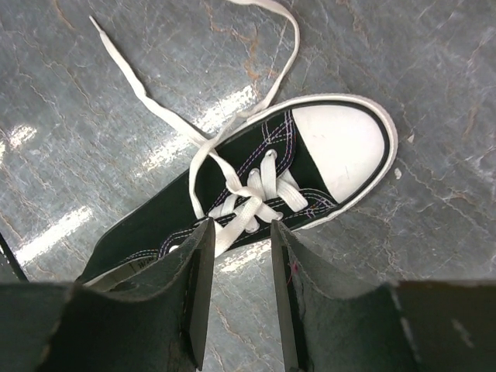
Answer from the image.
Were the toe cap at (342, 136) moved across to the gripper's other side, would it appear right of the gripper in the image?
No.
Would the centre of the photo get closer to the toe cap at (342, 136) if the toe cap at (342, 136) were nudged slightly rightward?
No.
